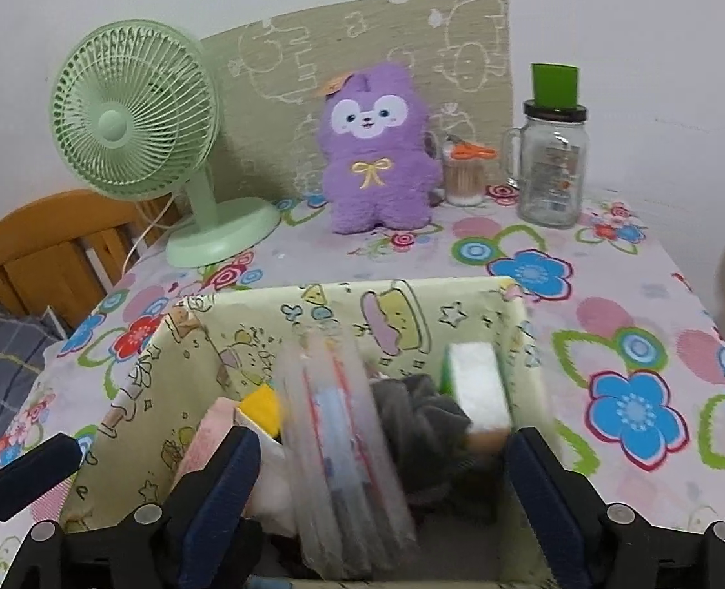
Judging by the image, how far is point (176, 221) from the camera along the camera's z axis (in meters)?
0.654

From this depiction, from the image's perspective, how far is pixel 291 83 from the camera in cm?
50.5

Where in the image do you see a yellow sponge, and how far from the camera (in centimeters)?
(261, 406), 16.7 centimeters

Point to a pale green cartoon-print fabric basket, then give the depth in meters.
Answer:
[154, 364], 0.192 meters

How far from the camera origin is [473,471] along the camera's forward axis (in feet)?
0.533

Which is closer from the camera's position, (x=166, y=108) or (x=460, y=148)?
(x=166, y=108)

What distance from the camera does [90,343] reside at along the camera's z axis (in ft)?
1.272

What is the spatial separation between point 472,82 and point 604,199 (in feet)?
0.790

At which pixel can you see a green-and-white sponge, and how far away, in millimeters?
(477,383), 165 millimeters

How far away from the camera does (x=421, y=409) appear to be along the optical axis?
14.6 centimetres

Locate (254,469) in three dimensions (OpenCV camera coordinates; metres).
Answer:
(-0.032, 0.051, 0.106)

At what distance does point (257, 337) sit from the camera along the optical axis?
0.227m

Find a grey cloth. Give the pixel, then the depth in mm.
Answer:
(419, 409), 146 mm

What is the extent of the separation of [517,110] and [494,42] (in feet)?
0.334

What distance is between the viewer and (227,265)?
1.527 ft

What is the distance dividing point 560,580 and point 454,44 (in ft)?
1.808

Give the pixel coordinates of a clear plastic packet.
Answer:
[341, 442]

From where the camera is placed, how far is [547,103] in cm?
35.1

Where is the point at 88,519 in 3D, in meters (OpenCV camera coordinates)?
(-0.119, 0.091, 0.119)

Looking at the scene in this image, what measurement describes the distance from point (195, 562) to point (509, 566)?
5.71 inches

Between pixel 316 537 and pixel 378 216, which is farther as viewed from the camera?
pixel 378 216

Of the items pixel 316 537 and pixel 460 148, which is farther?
pixel 460 148
